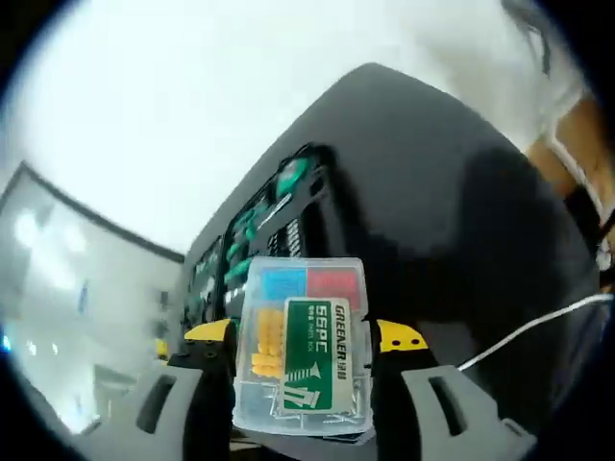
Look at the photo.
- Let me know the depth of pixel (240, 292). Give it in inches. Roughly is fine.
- 11 in
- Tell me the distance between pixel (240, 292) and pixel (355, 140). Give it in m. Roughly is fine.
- 0.26 m
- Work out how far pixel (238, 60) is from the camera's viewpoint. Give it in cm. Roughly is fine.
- 36 cm
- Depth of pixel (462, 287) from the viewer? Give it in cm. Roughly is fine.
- 9 cm
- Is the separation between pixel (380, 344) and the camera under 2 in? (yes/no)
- no
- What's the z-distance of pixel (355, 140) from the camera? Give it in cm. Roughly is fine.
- 23 cm
